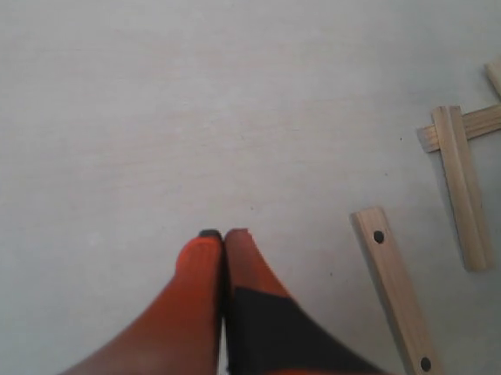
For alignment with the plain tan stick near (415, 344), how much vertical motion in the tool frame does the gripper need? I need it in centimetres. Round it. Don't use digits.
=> thirteen centimetres down
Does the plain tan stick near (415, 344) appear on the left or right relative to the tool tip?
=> right
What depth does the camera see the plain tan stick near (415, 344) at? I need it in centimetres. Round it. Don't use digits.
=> twenty-six centimetres
